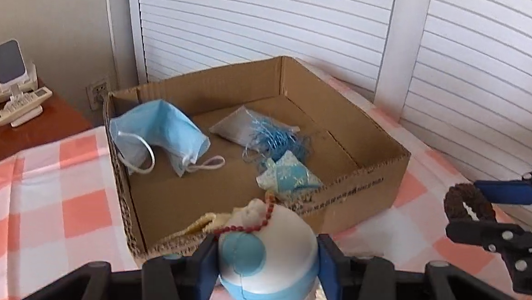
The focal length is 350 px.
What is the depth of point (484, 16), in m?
0.367
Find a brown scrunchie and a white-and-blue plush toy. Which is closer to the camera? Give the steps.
Brown scrunchie: pixel (462, 194), depth ≈ 22.5 cm
White-and-blue plush toy: pixel (269, 269), depth ≈ 12.2 cm
Compare the depths: 12.2 < 22.5
Answer: white-and-blue plush toy
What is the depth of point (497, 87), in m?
0.402
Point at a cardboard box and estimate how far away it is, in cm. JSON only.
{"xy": [151, 202], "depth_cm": 33.0}
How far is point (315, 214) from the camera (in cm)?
28.0
